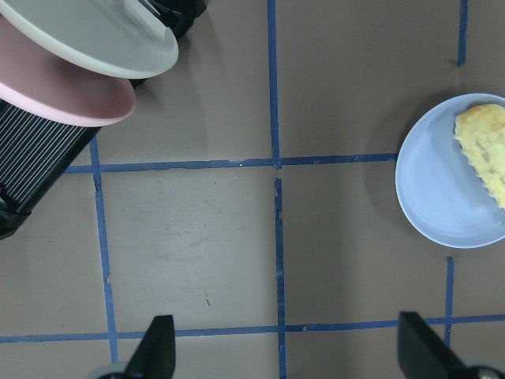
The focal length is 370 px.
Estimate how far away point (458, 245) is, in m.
0.486
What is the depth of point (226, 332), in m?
0.526
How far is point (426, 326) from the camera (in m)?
0.131
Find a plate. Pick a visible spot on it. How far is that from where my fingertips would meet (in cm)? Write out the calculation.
Where the fingertips would meet: pixel (282, 322), depth ~ 16.0 cm
Plate: pixel (446, 201), depth ~ 49.6 cm
Ahead = object depth - fingertip depth = 49.6 - 16.0 = 33.6 cm
Right of the fingertips ~ 24.8 cm
Down from the fingertips ~ -4.3 cm
Distance = sqrt(ahead**2 + right**2 + down**2) = sqrt(33.6**2 + 24.8**2 + (-4.3)**2) = 42.0 cm
